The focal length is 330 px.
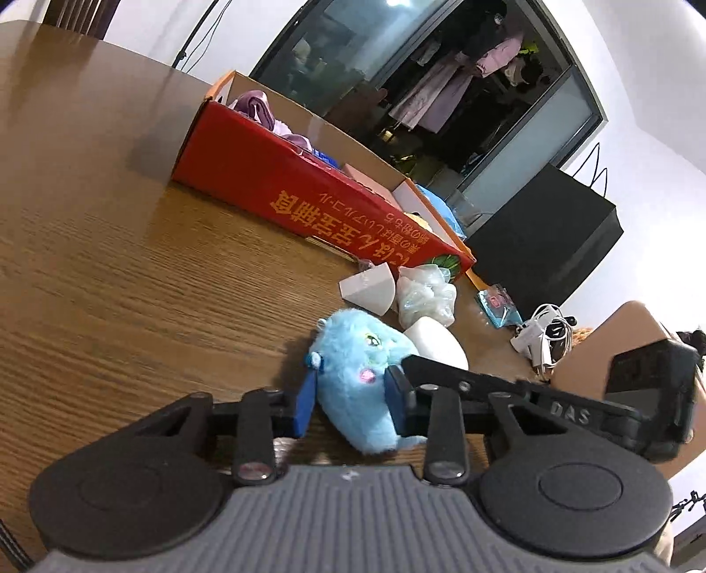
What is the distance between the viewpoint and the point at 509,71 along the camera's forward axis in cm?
227.5

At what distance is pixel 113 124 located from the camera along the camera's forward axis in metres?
0.211

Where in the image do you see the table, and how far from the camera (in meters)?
[133,264], 0.149 meters

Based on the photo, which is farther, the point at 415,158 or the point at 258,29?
the point at 415,158

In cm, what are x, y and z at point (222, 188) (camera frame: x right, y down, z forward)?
(-10.1, -8.4, 23.6)

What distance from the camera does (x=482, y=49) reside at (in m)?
1.921

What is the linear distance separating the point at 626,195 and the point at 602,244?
2.516 meters

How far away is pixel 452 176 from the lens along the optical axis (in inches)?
128.78

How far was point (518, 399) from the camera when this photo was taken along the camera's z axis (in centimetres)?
9.2

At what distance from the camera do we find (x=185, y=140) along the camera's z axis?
202 millimetres

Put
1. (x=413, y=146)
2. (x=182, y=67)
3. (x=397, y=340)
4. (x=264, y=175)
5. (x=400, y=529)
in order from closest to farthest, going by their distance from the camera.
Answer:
(x=400, y=529) → (x=397, y=340) → (x=264, y=175) → (x=182, y=67) → (x=413, y=146)

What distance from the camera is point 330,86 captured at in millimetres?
1729

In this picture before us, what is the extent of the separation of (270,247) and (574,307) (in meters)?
2.736

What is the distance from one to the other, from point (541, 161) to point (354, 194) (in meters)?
2.769

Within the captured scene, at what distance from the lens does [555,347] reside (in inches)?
21.95

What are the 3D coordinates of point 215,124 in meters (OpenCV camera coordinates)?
(-0.095, -0.121, 0.196)

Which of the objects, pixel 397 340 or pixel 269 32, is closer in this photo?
pixel 397 340

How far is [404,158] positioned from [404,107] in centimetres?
82.2
